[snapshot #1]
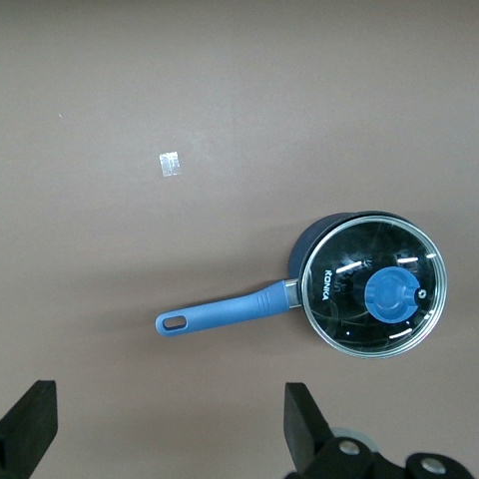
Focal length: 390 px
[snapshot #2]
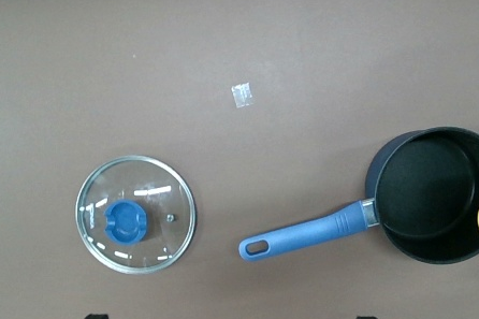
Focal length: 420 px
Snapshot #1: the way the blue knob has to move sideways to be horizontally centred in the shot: left.
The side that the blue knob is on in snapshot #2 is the left.
